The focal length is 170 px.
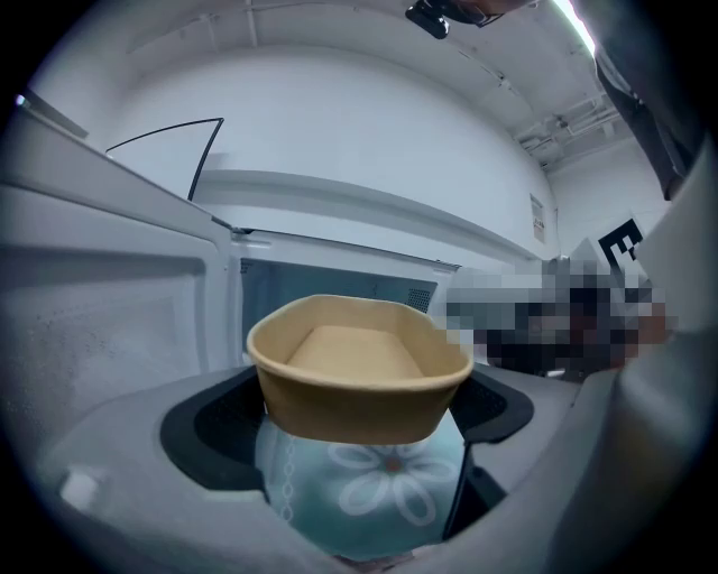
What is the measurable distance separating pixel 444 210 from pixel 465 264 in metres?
0.493

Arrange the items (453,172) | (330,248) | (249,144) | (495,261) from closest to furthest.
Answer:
(330,248) → (249,144) → (453,172) → (495,261)

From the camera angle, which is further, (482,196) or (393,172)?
(482,196)

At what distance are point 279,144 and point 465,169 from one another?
135.0cm

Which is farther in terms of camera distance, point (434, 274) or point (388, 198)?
point (388, 198)

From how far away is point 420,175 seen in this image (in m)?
0.972

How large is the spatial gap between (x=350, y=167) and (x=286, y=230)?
0.522 m

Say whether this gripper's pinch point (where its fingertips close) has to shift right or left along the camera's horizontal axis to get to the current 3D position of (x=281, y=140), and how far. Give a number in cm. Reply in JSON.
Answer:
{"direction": "left", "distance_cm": 45.9}

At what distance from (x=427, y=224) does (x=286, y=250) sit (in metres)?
1.191

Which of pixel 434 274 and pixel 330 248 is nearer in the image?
pixel 330 248

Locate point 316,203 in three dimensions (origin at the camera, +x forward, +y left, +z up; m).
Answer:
(0.952, 0.255, 0.497)

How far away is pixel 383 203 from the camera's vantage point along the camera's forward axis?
1.039 m

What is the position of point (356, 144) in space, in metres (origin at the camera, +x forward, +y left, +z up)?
(0.861, 0.017, 0.868)

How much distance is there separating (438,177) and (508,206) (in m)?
0.923

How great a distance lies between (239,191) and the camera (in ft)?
2.722

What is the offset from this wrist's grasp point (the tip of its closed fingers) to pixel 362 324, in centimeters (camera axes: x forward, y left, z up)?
(8.3, 0.3, 0.7)

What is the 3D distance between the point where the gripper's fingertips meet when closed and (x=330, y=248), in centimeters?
13.9

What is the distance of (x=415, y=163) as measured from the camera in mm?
961

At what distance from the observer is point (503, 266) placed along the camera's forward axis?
1.388 metres

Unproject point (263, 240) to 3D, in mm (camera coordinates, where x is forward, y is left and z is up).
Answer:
(171, 107, 50)

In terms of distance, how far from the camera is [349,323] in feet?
0.635

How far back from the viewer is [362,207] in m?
1.020

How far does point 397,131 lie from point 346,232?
828mm

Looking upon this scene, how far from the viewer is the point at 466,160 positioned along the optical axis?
1077 mm

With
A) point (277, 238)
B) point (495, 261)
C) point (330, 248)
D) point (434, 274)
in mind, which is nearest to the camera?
point (277, 238)

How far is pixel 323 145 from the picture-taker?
81.5cm
